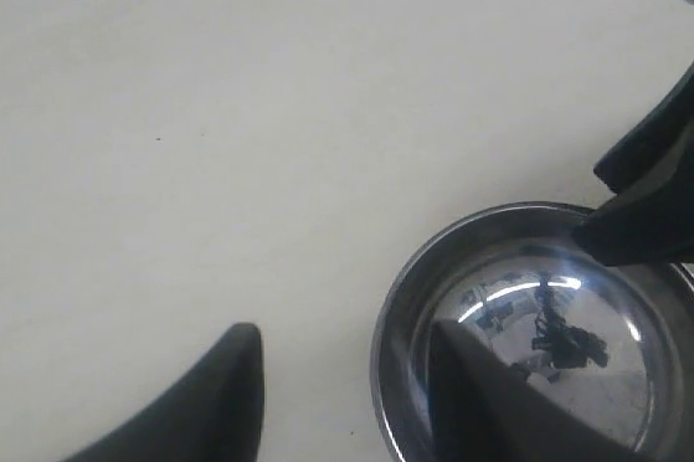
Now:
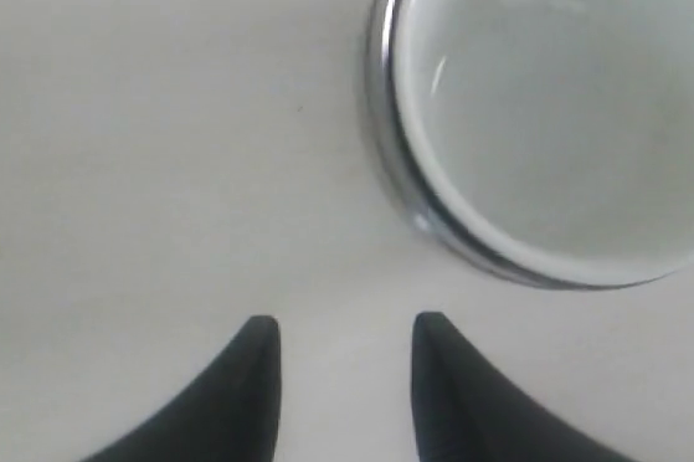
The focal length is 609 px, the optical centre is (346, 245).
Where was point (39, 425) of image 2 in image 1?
out of view
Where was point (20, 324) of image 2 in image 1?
out of view
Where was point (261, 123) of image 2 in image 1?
[323, 443]
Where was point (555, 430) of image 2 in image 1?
on the gripper
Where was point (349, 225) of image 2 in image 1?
out of view
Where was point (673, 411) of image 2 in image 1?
out of view
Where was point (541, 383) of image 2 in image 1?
out of view
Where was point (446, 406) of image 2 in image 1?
on the gripper
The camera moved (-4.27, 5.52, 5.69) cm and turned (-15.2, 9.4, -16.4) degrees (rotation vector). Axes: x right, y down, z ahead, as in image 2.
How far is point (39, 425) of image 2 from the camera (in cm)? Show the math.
Match in image 1: out of view, so can't triangulate
Depth: about 24.2 cm
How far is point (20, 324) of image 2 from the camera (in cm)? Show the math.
Match in image 1: out of view, so can't triangulate
Depth: about 24.4 cm
